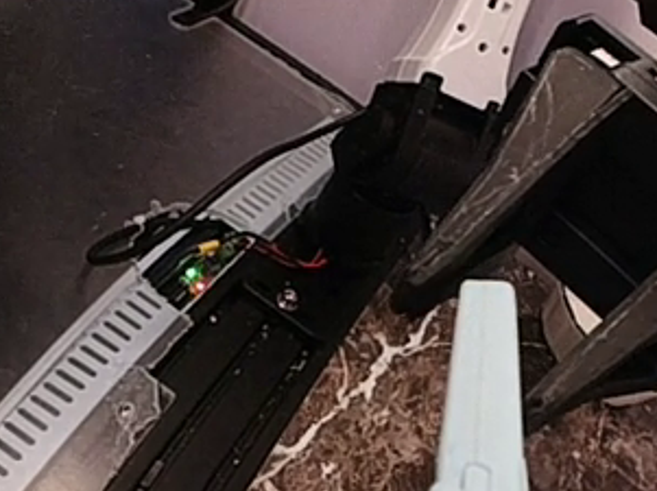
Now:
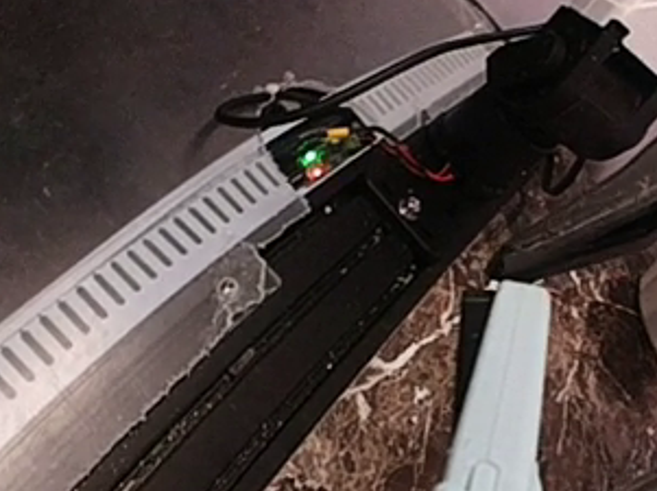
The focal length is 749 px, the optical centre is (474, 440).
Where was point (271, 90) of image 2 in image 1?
[139, 221]
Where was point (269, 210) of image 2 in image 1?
[155, 332]
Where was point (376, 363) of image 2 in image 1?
[279, 450]
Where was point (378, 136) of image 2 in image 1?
[251, 240]
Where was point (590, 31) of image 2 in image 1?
[409, 91]
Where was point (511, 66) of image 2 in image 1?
[351, 147]
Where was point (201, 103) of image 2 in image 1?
[78, 248]
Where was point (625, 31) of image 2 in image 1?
[440, 79]
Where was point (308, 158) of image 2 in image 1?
[189, 275]
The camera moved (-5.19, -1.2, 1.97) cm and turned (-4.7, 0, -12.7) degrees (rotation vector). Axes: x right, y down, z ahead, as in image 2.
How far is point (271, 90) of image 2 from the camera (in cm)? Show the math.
Same point in image 1: (139, 221)
Lens distortion: too large to triangulate
Depth ≈ 38.1 cm
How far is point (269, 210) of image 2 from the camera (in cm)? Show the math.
Same point in image 1: (155, 332)
Lens distortion: too large to triangulate
Depth ≈ 36.1 cm
